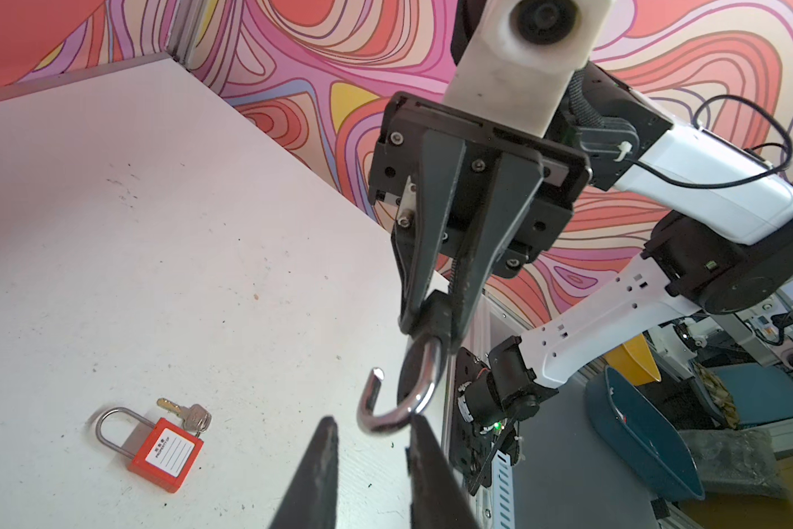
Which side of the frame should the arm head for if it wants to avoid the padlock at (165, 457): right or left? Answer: Right
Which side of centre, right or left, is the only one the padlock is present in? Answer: Left
